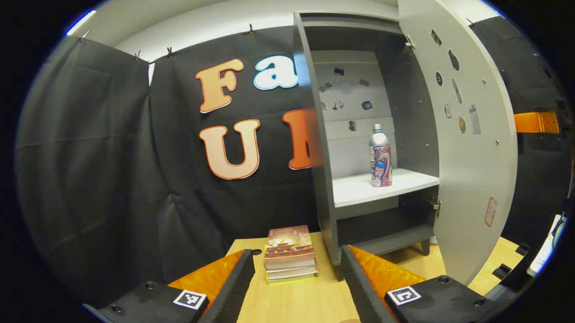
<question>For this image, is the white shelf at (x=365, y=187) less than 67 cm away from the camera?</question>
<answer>Yes</answer>
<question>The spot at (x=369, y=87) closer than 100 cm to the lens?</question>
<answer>Yes</answer>
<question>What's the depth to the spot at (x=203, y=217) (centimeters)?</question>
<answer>95.9 cm</answer>
